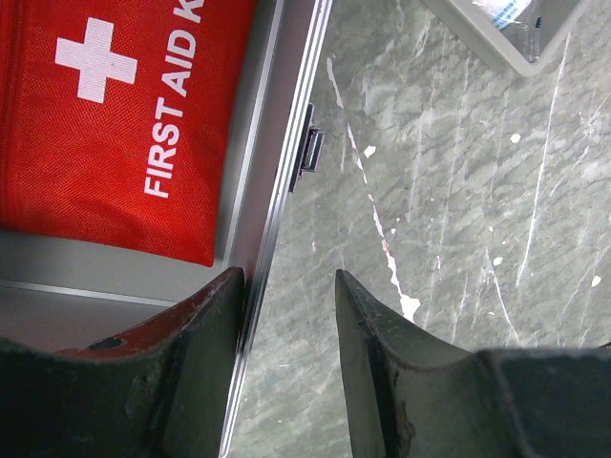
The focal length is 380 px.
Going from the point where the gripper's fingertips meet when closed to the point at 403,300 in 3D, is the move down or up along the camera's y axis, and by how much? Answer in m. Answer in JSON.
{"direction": "down", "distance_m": 0.034}

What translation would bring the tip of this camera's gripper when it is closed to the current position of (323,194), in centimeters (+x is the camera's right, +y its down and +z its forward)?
(1.1, -4.4, 10.1)

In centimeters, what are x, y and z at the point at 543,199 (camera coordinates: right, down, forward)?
(18.6, -2.5, 28.9)

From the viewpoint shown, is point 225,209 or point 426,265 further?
point 426,265

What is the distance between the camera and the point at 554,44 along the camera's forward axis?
25.5 centimetres

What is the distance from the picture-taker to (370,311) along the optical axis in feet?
0.320

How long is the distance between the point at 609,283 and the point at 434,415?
0.384 metres

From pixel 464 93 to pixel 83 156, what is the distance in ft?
0.770

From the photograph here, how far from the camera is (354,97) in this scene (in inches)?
9.34

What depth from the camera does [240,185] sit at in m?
0.229

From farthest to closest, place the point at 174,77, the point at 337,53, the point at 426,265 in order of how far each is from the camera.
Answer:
the point at 426,265 → the point at 337,53 → the point at 174,77

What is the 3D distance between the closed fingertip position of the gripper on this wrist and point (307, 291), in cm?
12.1

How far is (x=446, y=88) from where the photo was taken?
0.813 ft

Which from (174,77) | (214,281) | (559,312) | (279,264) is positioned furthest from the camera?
(559,312)

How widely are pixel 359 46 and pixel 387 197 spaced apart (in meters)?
0.099

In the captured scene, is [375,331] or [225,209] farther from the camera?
[225,209]

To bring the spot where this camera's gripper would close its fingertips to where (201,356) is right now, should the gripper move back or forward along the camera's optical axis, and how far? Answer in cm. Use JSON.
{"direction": "back", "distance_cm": 6.1}

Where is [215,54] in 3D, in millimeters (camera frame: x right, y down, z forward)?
(-47, -94, 197)

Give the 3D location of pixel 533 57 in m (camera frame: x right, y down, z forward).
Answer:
(0.157, -0.120, 0.254)

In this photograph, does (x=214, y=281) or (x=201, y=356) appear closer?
(x=201, y=356)

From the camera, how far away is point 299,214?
25.1 cm

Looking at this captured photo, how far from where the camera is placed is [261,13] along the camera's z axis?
202 mm

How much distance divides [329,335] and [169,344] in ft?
0.720

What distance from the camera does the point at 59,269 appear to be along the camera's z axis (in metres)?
0.224

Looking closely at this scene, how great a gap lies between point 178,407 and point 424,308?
0.827 feet

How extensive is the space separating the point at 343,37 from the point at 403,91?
51 mm

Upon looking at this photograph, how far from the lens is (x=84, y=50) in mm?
177
